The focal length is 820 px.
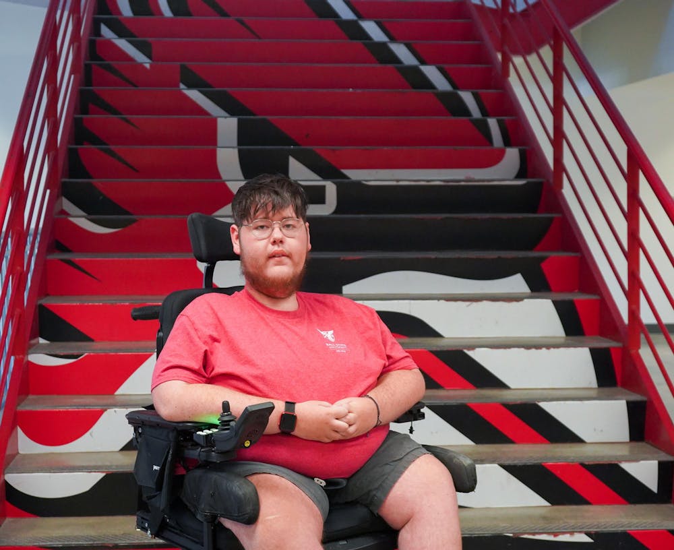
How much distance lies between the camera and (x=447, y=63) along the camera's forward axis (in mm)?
4676

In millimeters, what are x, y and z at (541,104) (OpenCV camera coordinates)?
(1620, -1348, 6477)

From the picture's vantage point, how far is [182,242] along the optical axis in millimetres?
3463

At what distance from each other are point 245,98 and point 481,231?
1450 millimetres

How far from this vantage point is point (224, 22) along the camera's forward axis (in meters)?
4.66

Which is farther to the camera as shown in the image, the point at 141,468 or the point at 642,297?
the point at 642,297

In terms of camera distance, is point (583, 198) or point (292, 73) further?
point (583, 198)

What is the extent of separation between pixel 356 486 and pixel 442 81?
3.05 metres

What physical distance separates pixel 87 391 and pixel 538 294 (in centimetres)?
174

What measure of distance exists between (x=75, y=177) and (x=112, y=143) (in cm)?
26

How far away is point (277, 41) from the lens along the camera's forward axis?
4590mm

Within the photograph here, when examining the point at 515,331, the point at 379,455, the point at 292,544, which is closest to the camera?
the point at 292,544

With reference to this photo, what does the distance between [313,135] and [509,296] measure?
1383 mm

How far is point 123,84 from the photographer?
4.28 meters

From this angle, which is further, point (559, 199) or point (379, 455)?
point (559, 199)

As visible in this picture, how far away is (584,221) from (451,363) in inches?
162

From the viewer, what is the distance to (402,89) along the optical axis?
425 cm

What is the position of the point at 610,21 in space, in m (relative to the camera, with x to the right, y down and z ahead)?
(1.68, -1.55, 5.00)

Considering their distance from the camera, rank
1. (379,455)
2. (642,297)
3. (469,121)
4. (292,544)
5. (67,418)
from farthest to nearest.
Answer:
(642,297)
(469,121)
(67,418)
(379,455)
(292,544)

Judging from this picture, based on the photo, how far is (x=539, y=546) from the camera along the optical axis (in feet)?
7.90

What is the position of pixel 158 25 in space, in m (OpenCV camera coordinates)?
(-1.01, -1.41, 4.63)

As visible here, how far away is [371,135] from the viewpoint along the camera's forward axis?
4.05 meters

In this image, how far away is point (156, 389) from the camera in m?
1.79
